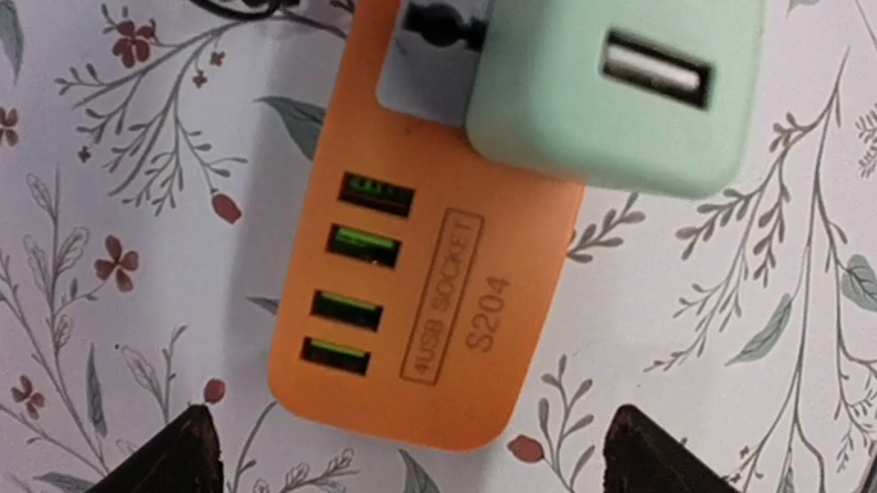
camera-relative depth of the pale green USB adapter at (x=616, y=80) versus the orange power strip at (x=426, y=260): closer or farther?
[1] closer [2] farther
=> 1
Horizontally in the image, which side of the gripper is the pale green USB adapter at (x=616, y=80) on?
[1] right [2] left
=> 1
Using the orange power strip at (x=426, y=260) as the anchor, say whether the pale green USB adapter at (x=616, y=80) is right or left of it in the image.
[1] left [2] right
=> 2
